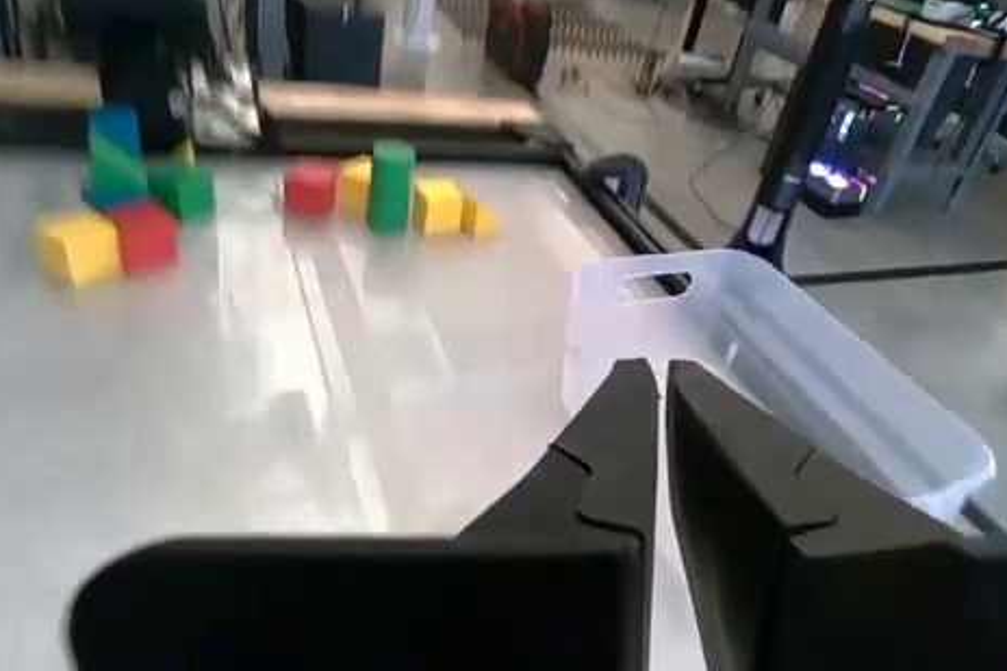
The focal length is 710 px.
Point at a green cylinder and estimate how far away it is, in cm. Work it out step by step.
Location: (396, 157)
Edges: (387, 230), (395, 141)
Size in pixels = sqrt((395 - 387)^2 + (230 - 141)^2) = 89 px
Real size: about 6.7 cm
Distance = focal length * real size / size in pixels = 710 * 6.7 / 89 = 53.4 cm
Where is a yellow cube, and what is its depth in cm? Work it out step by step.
Location: (77, 237)
Edges: (74, 212), (82, 286)
Size in pixels = sqrt((82 - 74)^2 + (286 - 212)^2) = 74 px
Real size: about 4.5 cm
Distance = focal length * real size / size in pixels = 710 * 4.5 / 74 = 43.2 cm
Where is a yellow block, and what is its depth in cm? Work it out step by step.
Location: (352, 181)
Edges: (353, 159), (353, 213)
Size in pixels = 213 - 159 = 54 px
Real size: about 4.3 cm
Distance = focal length * real size / size in pixels = 710 * 4.3 / 54 = 56.5 cm
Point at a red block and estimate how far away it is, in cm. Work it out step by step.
Location: (150, 229)
Edges: (139, 202), (155, 267)
Size in pixels = sqrt((155 - 139)^2 + (267 - 202)^2) = 67 px
Real size: about 4.4 cm
Distance = focal length * real size / size in pixels = 710 * 4.4 / 67 = 46.6 cm
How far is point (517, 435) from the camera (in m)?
0.391
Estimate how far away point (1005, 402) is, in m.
2.160
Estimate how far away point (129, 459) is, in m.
0.321
